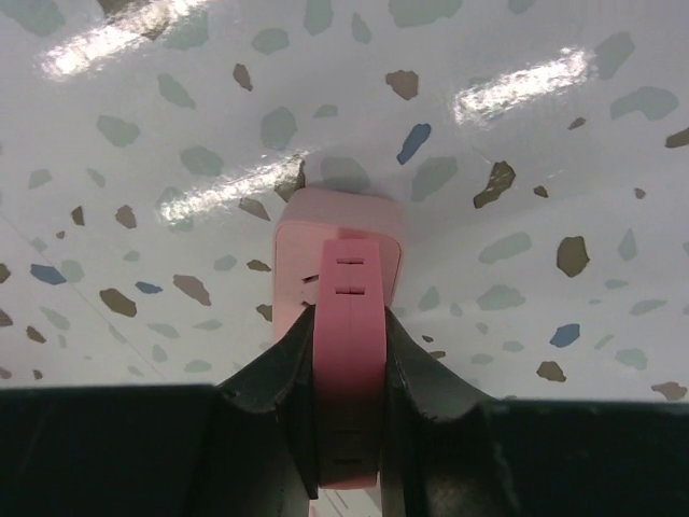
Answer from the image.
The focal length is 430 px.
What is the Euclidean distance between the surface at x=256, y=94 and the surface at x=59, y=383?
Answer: 21.7 cm
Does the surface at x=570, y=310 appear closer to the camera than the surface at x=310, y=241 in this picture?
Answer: nope
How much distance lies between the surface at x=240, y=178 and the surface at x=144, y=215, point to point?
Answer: 4.6 cm
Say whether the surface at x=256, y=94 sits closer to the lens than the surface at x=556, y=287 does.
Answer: yep
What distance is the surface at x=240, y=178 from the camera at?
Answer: 15.7 cm
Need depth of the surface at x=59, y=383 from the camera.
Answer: 24.5 cm
